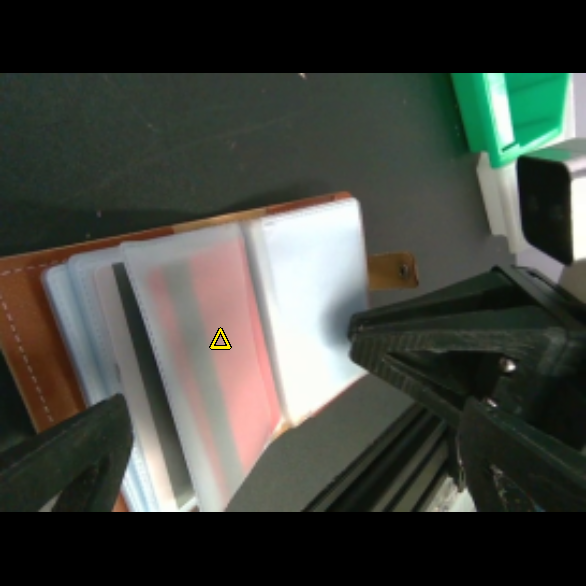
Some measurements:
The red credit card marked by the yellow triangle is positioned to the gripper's left.
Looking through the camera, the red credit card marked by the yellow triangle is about thirteen centimetres away.
